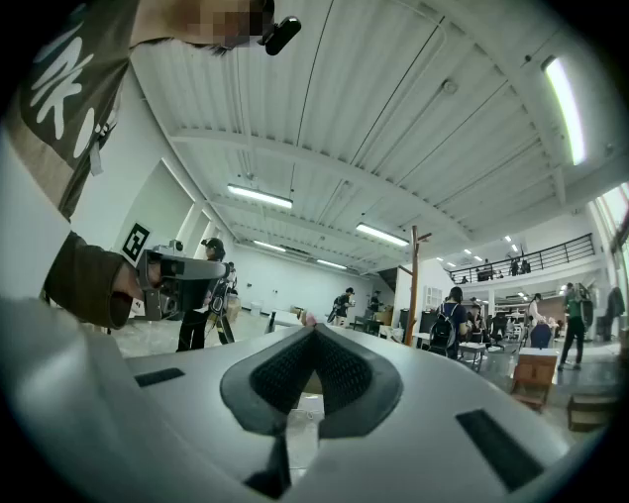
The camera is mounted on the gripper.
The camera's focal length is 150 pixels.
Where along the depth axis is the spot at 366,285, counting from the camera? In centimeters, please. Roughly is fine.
530 centimeters.

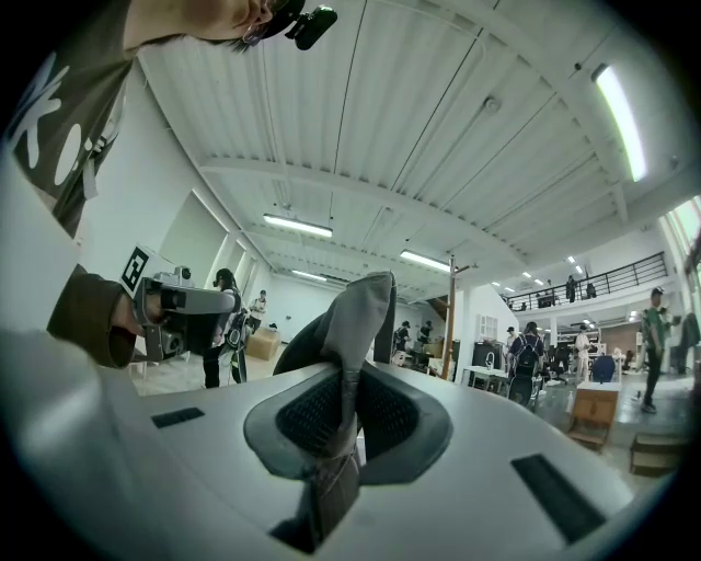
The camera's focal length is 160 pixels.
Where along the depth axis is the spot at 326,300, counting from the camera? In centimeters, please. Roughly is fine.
521 centimeters.

